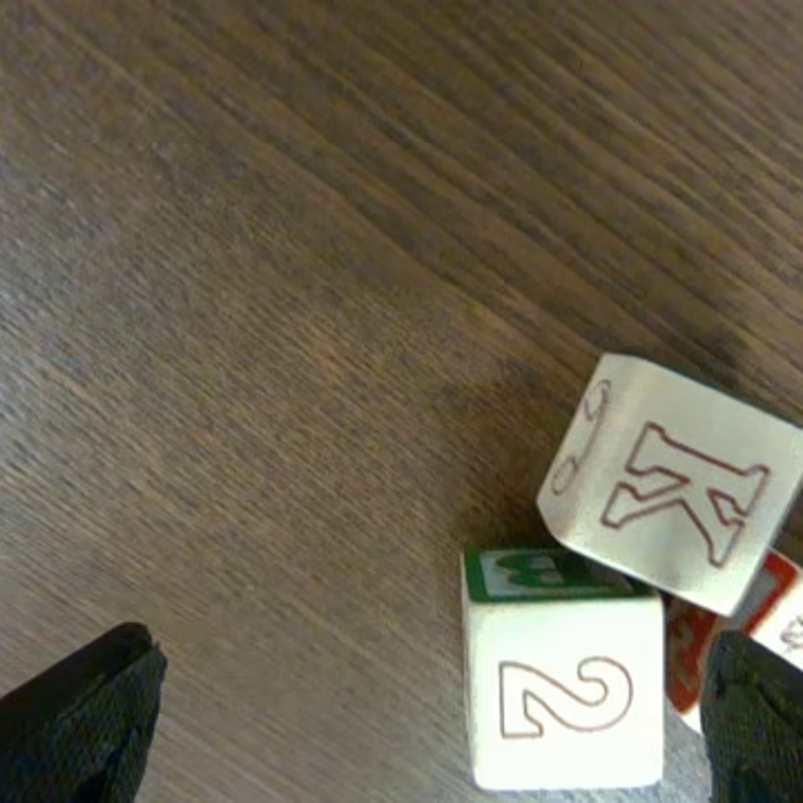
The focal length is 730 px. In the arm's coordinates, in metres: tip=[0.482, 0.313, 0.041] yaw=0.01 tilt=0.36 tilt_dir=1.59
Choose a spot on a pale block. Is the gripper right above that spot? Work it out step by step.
Pale block: pixel (797, 616)
Where the gripper would land: (426, 564)
Error right in the image: about 0.057 m
Error up in the image: about 0.001 m
Image right, in the arm's axes = (cos(yaw), sin(yaw)) = (cos(0.01), sin(0.01)) = (1.000, 0.010)
Image up, in the arm's axes = (-sin(yaw), cos(yaw)) = (-0.010, 1.000)
Move = error right * image right + error up * image up = 0.057 * (1.000, 0.010) + 0.001 * (-0.010, 1.000) = (0.057, 0.002) m
New position = tip + move = (0.482, 0.313) + (0.057, 0.002) = (0.539, 0.315) m
Distance to move = sqrt(0.057^2 + 0.002^2) = 0.057 m
Lined up (within 0.02 m)? 0.057 >= 0.02, so no
